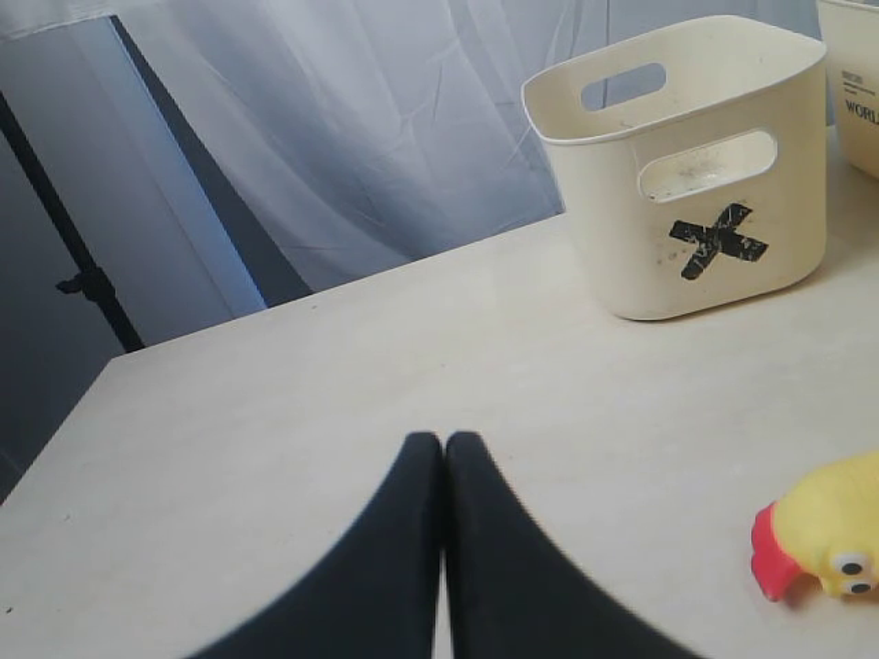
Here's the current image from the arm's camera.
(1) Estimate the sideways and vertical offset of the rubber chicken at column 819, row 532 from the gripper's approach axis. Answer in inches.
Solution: 5.8in to the right; 4.2in down
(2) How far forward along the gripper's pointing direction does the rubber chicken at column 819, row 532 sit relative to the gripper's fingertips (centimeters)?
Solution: 11.8cm
